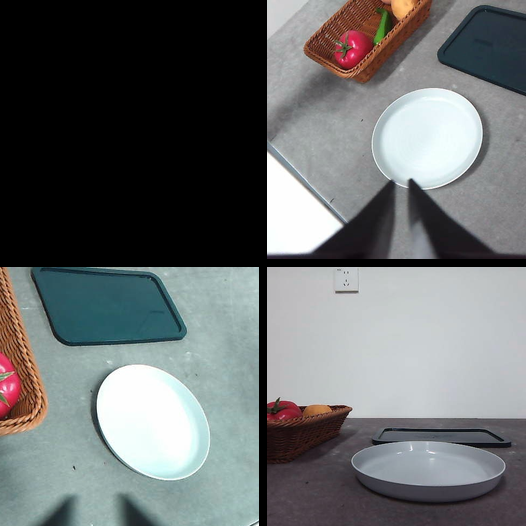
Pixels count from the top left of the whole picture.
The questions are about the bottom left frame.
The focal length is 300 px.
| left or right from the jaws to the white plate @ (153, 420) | right |
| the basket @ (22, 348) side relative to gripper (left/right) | left |
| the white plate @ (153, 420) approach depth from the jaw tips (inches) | 13.0 |
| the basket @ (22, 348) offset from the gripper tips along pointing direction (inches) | 10.2 |
